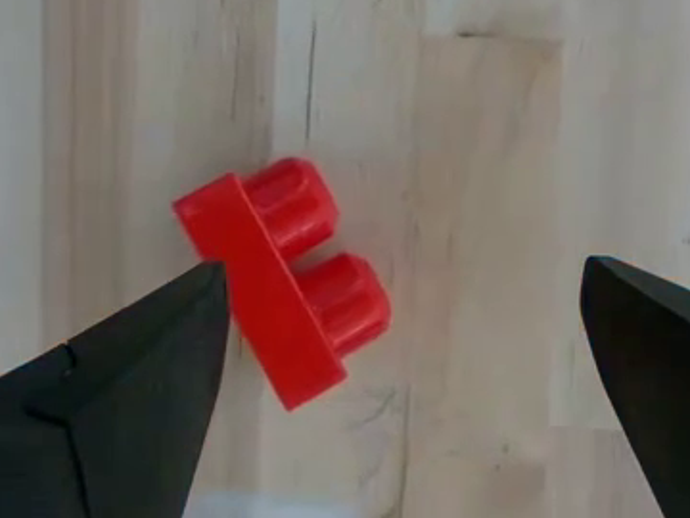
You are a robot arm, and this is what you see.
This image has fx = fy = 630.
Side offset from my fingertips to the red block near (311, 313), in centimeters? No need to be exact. left by 2
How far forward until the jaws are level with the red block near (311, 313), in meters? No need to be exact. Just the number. 0.04
